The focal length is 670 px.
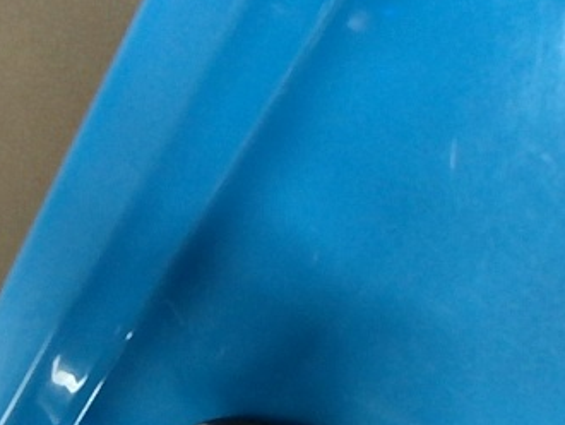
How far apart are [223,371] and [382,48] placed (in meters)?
0.078

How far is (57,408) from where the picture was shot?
146mm

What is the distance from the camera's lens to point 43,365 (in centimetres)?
12.9

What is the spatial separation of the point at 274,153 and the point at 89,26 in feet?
0.148

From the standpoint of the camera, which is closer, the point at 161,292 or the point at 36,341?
the point at 36,341

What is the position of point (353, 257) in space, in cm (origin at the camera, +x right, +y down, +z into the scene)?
(1.5, 0.9, 13.6)

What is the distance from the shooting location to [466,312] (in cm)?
13.8

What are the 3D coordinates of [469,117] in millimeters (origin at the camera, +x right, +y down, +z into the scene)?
(35, -17, 124)

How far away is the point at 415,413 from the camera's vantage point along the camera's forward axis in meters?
0.148

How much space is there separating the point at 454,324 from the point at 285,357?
3.7 cm

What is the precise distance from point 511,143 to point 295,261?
0.048 meters

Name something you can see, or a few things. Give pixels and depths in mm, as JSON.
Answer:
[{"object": "tray floor", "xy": [493, 177], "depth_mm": 128}]

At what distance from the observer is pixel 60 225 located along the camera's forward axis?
11.5 cm

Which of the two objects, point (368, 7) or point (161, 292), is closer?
point (368, 7)

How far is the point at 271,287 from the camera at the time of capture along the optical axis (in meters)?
0.141

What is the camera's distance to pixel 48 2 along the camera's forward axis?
0.441ft

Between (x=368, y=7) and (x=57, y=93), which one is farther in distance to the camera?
(x=57, y=93)

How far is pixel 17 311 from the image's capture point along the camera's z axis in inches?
4.81
